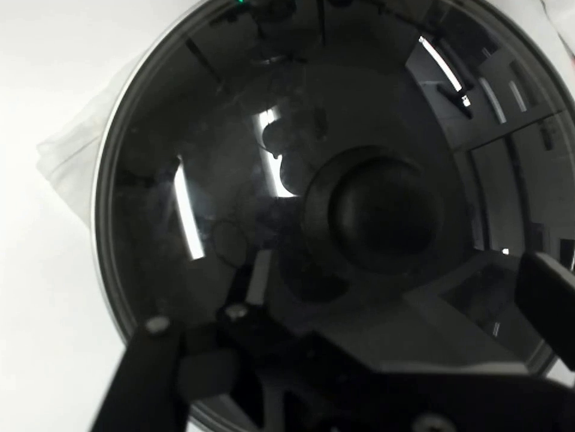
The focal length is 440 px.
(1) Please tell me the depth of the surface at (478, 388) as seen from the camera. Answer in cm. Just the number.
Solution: 9.0
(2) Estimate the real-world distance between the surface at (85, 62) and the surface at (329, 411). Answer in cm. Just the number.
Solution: 29.6
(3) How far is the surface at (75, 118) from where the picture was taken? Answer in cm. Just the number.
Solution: 30.0
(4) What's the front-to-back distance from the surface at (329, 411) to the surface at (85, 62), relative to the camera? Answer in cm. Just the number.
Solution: 22.1
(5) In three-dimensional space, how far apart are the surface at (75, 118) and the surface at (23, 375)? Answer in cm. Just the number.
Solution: 17.3
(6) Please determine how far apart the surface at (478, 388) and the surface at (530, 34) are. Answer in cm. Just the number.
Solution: 33.8
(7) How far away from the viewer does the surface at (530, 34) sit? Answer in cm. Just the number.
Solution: 33.4
